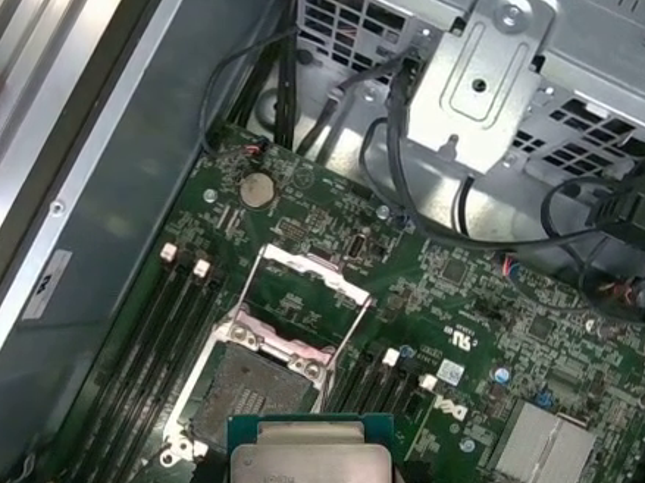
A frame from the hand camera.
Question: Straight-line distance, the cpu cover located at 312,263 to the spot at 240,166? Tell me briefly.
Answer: It's about 71 mm.

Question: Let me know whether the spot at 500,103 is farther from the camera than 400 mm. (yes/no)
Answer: No.

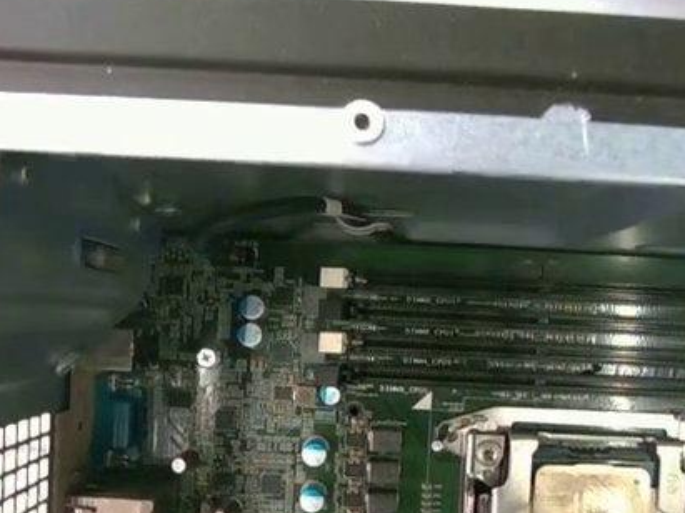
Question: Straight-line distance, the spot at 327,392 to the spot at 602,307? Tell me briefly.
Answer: It's about 96 mm.

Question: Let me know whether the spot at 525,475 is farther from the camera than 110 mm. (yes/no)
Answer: Yes.

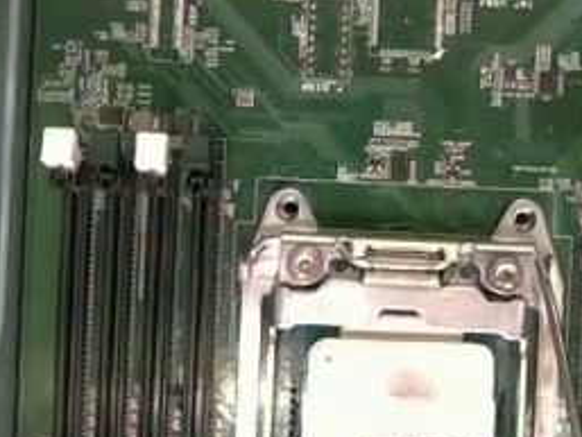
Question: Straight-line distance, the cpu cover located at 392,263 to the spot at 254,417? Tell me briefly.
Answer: It's about 49 mm.

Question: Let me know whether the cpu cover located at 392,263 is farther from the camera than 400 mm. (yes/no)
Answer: No.

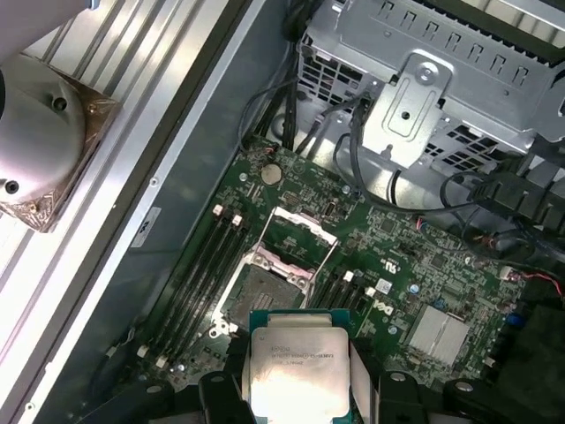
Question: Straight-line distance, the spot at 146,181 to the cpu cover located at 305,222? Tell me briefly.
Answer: It's about 177 mm.

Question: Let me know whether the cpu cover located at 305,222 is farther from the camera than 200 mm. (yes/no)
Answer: Yes.

